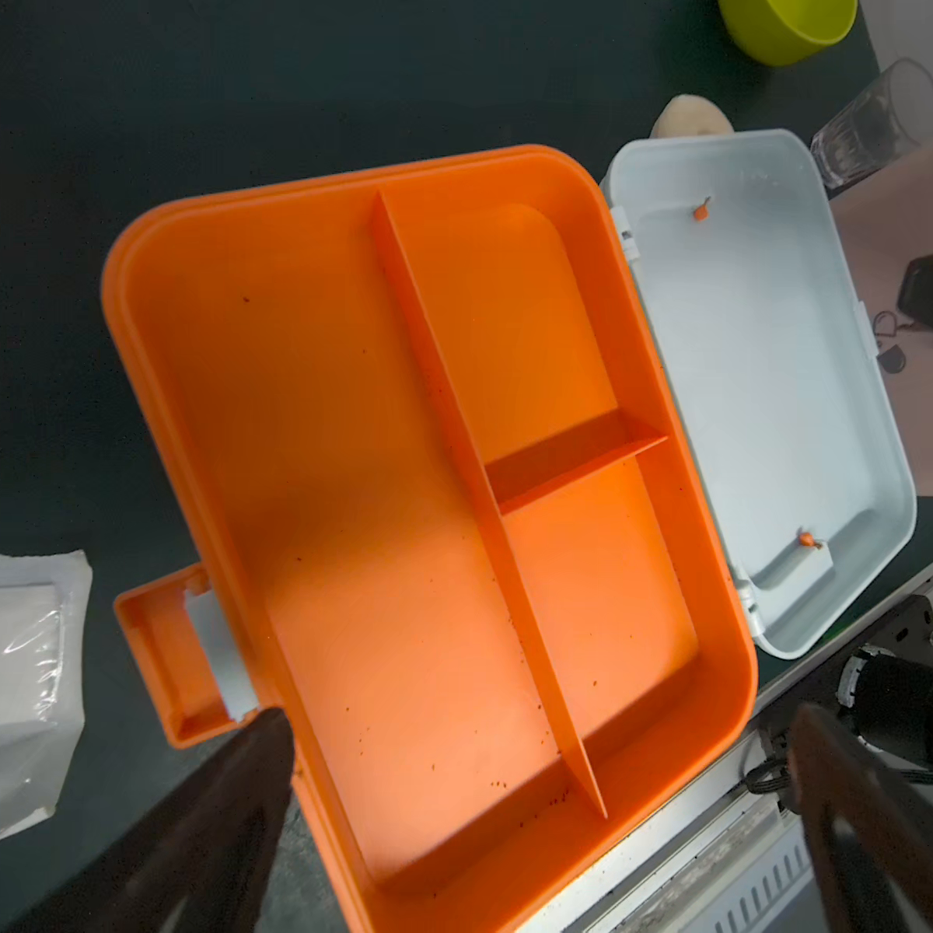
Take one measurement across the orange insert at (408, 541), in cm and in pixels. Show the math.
Real span ≈ 18.4 cm
Opposite edges: (126, 635), (687, 450)
Span in pixels = √((687 − 126)² + (635 − 450)²) = 591 px
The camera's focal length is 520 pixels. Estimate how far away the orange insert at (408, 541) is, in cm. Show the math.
Depth = focal length × real span / span in pixels = 520 × 18.4 / 591 = 16.2 cm
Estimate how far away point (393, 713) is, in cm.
16.5
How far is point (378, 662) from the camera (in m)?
0.164
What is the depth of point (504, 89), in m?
0.321
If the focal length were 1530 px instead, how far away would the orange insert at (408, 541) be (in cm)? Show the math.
Depth = focal length × real span / span in pixels = 1530 × 18.4 / 591 = 47.6 cm
